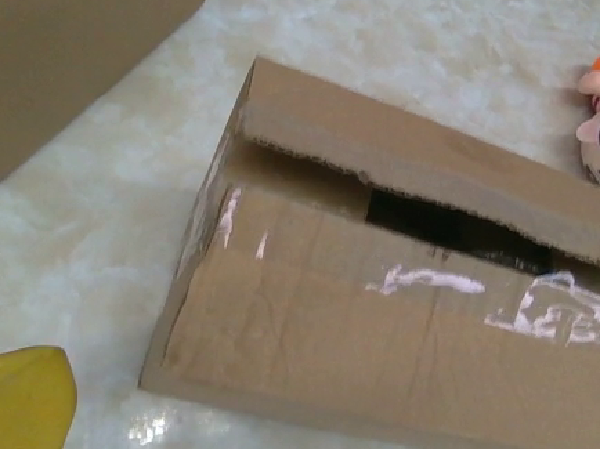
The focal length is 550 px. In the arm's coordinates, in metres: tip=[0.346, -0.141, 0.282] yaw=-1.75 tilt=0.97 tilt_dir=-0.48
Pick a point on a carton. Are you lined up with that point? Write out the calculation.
Carton: at (393, 278)
Spot straight below the gripper: (163, 422)
Error right in the image ≈ 0.057 m
Error up in the image ≈ 0.046 m
Image right, in the arm's axes = (cos(yaw), sin(yaw)) = (cos(-1.75), sin(-1.75)) = (-0.178, -0.984)
Image up, in the arm's axes = (-sin(yaw), cos(yaw)) = (0.984, -0.178)
Move = error right * image right + error up * image up = 0.057 * (-0.178, -0.984) + 0.046 * (0.984, -0.178) = (0.035, -0.064) m
Goal = tip + move = (0.346, -0.141) + (0.035, -0.064) = (0.381, -0.205) m
Distance to move = sqrt(0.035^2 + (-0.064)^2) = 0.073 m
Lined up (within 0.02 m)? 0.073 >= 0.02, so no
